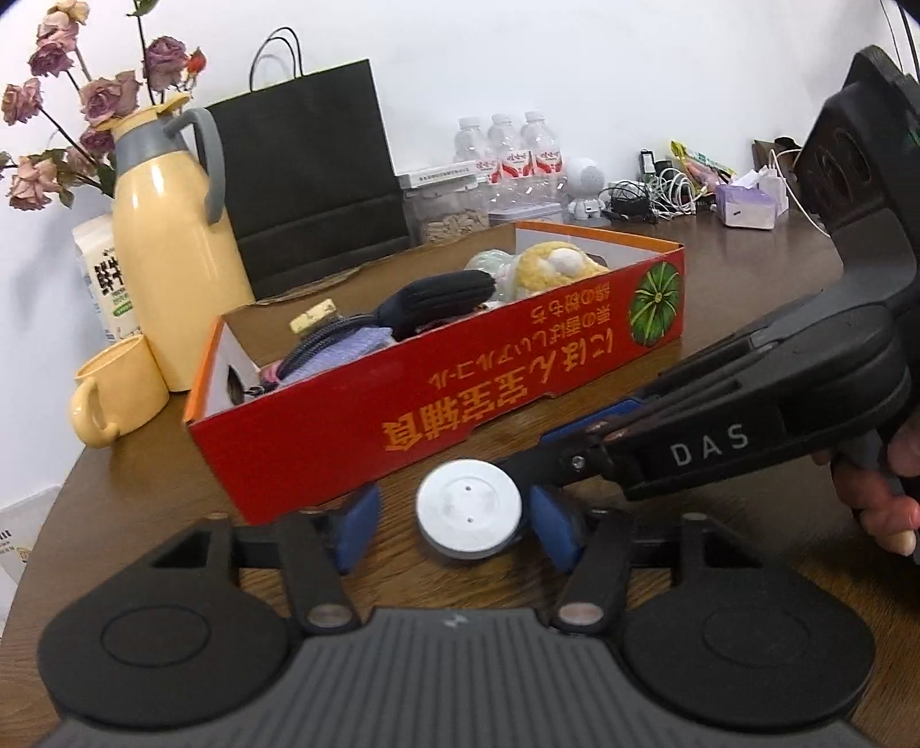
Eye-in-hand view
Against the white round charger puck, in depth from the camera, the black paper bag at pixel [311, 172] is farther.
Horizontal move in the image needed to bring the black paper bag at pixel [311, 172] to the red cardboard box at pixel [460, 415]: right.
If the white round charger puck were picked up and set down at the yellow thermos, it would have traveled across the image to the left.
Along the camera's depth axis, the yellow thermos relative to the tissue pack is closer.
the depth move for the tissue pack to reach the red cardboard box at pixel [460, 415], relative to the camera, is closer
